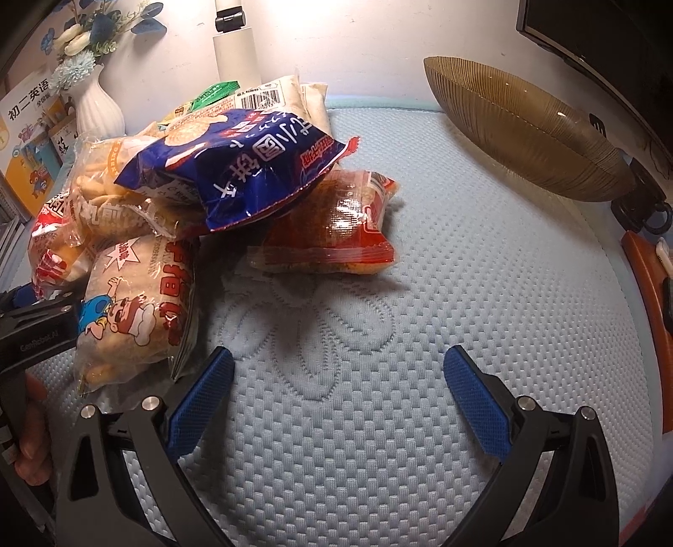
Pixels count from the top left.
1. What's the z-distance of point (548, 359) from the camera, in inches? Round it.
I'd say 4 inches.
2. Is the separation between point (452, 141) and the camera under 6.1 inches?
Nope.
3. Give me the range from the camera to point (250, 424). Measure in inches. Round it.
Around 4 inches.
